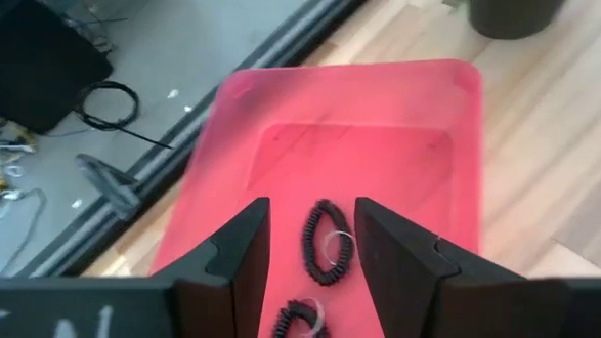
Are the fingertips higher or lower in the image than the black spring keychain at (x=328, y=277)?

higher

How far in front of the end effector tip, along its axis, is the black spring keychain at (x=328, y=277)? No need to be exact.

0.10 meters

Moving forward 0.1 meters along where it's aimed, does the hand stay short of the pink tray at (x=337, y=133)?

yes

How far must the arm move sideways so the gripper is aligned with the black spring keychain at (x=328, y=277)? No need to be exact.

right 0.02 meters

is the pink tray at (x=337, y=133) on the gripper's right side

yes

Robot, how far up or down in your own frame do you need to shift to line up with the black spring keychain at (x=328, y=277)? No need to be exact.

down 0.11 meters

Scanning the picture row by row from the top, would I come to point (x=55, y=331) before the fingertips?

no

